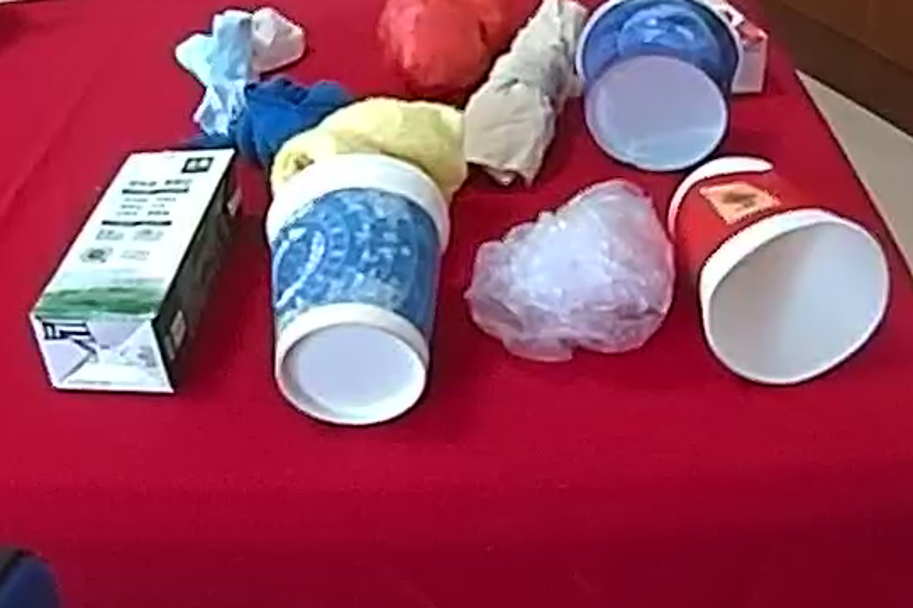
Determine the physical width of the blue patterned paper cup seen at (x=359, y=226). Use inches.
About 2.4 in.
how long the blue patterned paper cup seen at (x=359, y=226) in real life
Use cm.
About 10.2 cm.
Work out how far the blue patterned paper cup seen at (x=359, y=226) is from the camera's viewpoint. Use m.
About 0.374 m.
